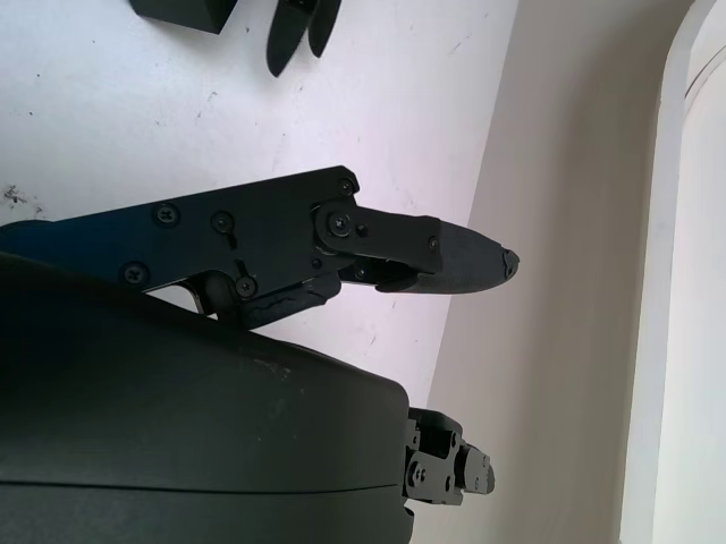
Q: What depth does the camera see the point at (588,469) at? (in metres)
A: 0.583 metres
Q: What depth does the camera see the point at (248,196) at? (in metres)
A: 0.082 metres
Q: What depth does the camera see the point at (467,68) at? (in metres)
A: 0.493 metres
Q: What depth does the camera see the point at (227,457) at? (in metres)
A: 0.063 metres
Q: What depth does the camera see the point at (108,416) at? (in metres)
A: 0.053 metres
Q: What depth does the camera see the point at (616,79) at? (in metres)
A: 0.707 metres
